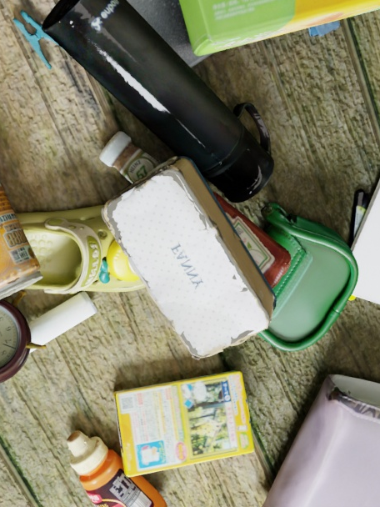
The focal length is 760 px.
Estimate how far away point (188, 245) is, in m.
0.648
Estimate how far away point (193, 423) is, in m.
0.798
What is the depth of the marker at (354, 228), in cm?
83.1
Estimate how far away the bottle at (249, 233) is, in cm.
72.6
